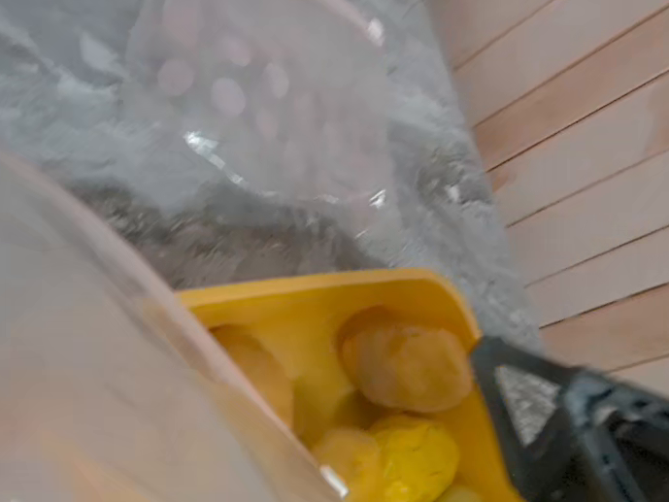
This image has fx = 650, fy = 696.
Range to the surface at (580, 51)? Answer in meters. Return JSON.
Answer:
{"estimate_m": 0.683}
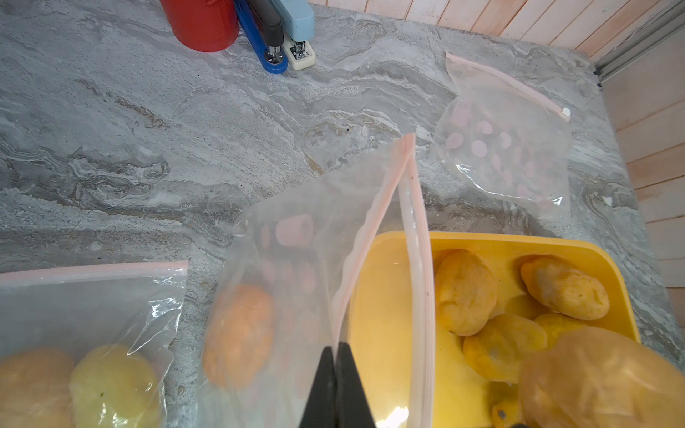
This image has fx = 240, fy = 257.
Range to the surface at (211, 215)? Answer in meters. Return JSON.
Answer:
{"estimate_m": 0.286}
